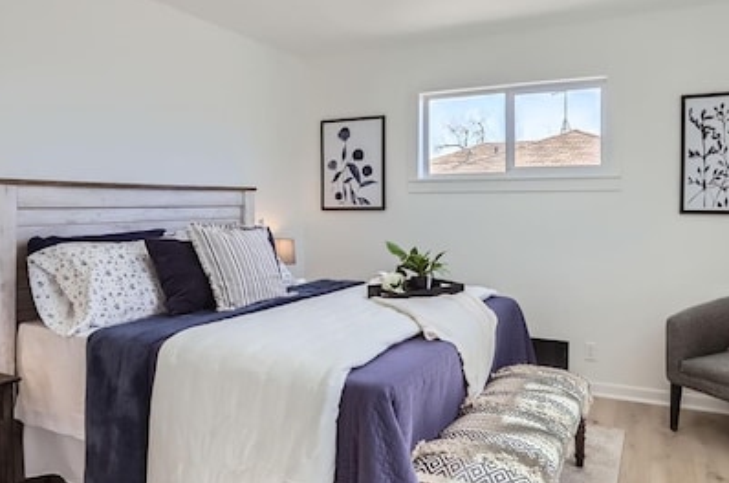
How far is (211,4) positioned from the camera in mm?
3393

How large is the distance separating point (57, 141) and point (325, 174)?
2.09 meters

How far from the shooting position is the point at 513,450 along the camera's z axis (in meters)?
1.78

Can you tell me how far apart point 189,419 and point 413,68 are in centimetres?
307

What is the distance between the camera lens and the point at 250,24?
377 centimetres

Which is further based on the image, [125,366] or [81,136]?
[81,136]

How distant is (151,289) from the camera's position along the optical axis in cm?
265

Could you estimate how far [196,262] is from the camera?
9.03 feet

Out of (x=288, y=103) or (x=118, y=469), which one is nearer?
(x=118, y=469)

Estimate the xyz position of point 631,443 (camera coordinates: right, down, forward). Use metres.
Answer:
(1.42, 1.07, 2.91)

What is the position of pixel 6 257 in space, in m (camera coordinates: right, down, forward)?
(-1.56, 0.06, 2.60)

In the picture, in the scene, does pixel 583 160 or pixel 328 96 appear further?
pixel 328 96

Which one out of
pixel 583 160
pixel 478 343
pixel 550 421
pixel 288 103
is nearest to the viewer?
pixel 550 421

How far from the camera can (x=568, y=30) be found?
359cm

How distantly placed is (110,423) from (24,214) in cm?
114

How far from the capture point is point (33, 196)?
274cm

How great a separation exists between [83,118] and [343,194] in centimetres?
202

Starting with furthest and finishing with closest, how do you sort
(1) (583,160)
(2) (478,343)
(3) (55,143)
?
(1) (583,160), (3) (55,143), (2) (478,343)

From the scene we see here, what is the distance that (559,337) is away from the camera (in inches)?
147

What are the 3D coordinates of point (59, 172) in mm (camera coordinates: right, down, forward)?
(-1516, -350, 2927)

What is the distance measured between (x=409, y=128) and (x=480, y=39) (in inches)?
32.7

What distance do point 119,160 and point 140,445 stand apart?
171 cm

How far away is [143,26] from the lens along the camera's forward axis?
330 centimetres
